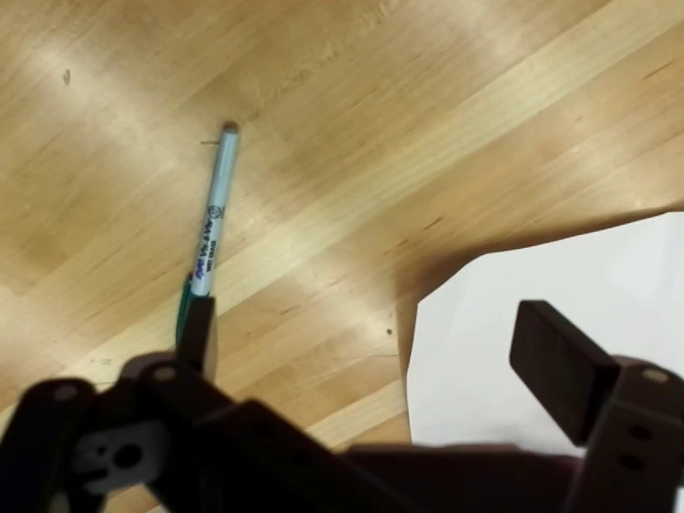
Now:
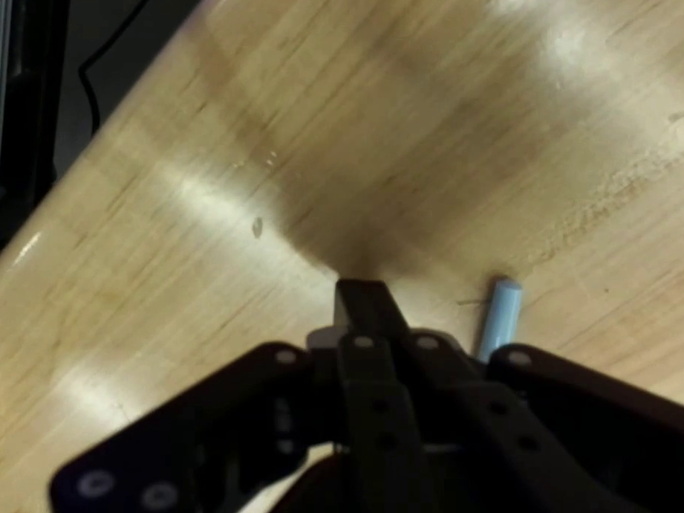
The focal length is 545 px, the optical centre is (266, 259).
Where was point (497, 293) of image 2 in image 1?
[225, 138]
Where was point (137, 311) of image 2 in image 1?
out of view
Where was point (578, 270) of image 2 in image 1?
[274, 126]
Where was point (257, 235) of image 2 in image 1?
[66, 82]
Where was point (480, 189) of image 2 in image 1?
[215, 66]
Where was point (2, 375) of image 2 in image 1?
out of view
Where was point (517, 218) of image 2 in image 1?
[238, 88]
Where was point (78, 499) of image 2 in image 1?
on the gripper
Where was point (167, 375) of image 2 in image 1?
[0, 185]
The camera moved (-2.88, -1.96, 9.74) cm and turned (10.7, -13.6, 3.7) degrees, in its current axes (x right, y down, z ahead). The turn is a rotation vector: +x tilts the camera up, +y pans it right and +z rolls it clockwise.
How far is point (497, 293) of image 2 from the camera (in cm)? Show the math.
In image 1: (225, 138)
Lens distortion: small
Without the rotation = (225, 138) rotated by (-10.7, 13.6, -3.7) degrees = (351, 240)
Disparity in x = 351 − 497 = -146 px
Pixels from centre = 351 − 266 = 85 px
Depth = (focal length × move right − pixels from centre × move ahead) / disparity = (545 × (-2.88) − 85 × 9.74) / (-146) = (-1569.6 − 827.9) / (-146) = -2397.5 / (-146) = 16.4 cm
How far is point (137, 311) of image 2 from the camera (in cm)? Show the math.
In image 1: out of view, so can't triangulate
Depth ≈ 19.4 cm
